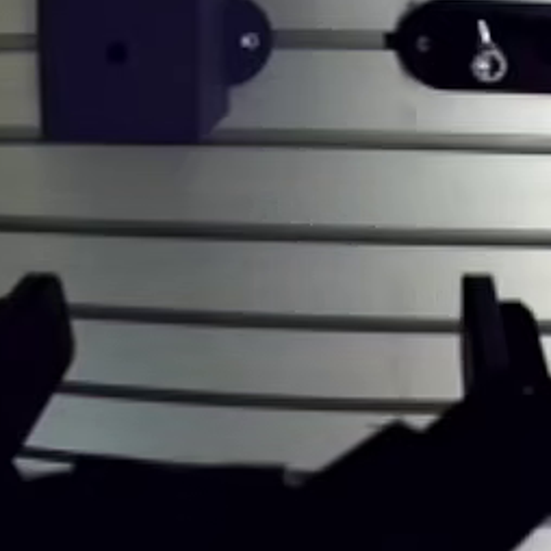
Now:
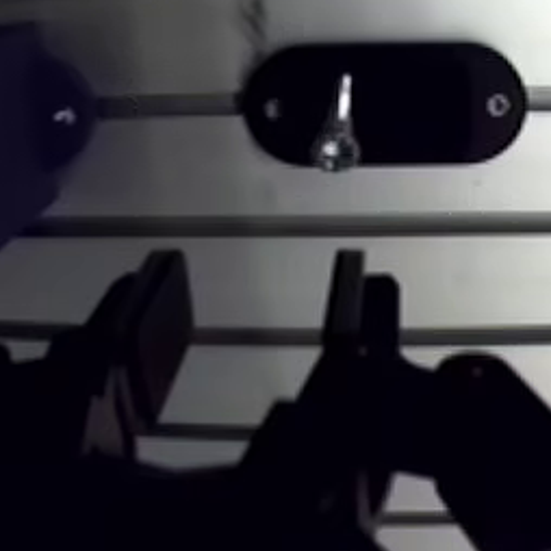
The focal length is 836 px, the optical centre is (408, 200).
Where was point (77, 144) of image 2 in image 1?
[255, 66]
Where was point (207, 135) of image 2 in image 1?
[363, 65]
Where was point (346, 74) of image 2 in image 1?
[481, 20]
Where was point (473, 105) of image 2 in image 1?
out of view
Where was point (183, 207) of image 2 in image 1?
[337, 122]
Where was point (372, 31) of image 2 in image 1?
out of view
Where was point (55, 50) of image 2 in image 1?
out of view
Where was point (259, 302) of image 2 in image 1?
[391, 205]
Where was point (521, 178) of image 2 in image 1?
out of view
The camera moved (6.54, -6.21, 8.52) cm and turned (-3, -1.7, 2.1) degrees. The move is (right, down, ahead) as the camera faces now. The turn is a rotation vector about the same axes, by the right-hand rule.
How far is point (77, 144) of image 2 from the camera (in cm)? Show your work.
Same point in image 1: (255, 66)
Lens distortion: too large to triangulate
Depth by eye ≈ 30.7 cm
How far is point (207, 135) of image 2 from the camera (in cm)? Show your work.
Same point in image 1: (363, 65)
Lens distortion: small
With the camera's turn undone = (363, 65) rotated by (3, 1.7, -2.1) degrees = (382, 21)
Disparity in x = 382 - 207 = 175 px
Pixels from centre = 382 - 408 = -26 px
Depth = (focal length * move right - pixels from centre * move ahead) / disparity = (836 * 6.54 - (-26) * 8.52) / 175 = (5467.44 - (-221.52)) / 175 = 5688.96 / 175 = 32.5 cm
